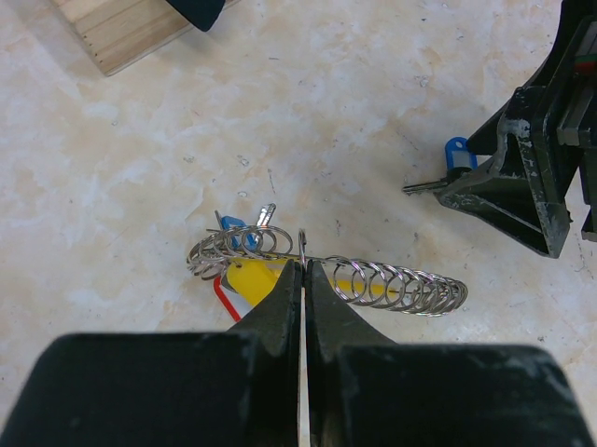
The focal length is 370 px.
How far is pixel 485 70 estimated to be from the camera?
29.1 centimetres

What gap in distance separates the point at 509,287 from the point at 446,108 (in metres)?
0.14

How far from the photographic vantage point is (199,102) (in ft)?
0.88

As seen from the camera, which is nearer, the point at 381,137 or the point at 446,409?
the point at 446,409

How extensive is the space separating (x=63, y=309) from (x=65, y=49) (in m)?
0.20

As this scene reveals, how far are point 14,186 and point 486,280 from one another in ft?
1.06

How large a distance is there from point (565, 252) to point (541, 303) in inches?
1.65

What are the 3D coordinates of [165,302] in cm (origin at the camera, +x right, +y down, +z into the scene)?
(-8.6, 4.9, 22.7)

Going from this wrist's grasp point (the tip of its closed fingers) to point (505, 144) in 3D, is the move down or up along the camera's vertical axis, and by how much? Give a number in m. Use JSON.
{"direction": "up", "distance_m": 0.054}

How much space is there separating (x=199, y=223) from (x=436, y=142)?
180 millimetres

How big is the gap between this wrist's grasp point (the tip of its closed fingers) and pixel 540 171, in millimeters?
106

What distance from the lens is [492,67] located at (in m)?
0.29

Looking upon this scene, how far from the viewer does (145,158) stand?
10.00 inches

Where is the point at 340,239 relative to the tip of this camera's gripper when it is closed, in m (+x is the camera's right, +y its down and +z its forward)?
(0.024, -0.009, 0.095)

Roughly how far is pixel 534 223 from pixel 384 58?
0.568 feet

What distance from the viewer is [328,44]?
11.42 inches

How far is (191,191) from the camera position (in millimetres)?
249

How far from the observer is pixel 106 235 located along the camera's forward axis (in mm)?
237

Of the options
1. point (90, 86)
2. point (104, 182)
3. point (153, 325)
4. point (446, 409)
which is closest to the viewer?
point (446, 409)

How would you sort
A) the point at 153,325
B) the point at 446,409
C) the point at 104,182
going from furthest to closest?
1. the point at 104,182
2. the point at 153,325
3. the point at 446,409

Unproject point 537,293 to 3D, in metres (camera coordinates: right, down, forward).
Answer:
(0.156, 0.046, 0.240)

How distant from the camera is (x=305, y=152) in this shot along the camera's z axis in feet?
0.86

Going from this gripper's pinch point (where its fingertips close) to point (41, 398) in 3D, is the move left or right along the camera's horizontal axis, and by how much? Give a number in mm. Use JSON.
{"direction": "left", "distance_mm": 23}

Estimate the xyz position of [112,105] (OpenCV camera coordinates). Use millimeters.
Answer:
(-140, -87, 265)

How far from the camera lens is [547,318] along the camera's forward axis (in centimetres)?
23.6

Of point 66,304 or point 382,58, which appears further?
point 382,58

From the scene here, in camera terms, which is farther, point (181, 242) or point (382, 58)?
point (382, 58)
